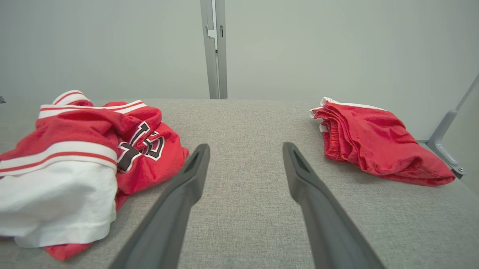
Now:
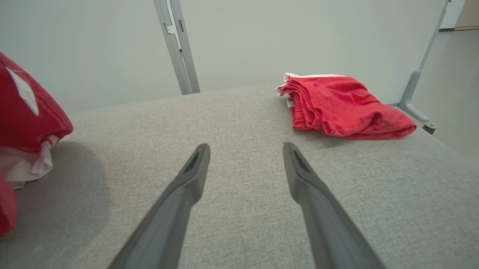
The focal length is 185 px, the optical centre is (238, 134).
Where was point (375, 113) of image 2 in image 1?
[415, 158]
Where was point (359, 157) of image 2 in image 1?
[391, 200]
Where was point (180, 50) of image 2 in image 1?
[216, 51]
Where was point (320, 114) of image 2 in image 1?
[358, 149]
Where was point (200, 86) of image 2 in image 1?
[228, 93]
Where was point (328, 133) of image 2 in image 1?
[364, 169]
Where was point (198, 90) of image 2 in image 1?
[226, 97]
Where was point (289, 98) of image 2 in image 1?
[323, 123]
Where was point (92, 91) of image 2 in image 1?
[127, 80]
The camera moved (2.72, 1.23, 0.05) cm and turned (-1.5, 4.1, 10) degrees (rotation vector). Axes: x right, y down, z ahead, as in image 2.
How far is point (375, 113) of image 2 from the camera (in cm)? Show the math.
In image 1: (415, 158)
Lens distortion: too large to triangulate
Depth by eye ≈ 23.7 cm
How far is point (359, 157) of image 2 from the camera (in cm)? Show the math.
In image 1: (391, 200)
Lens distortion: too large to triangulate
Depth by eye ≈ 22.9 cm
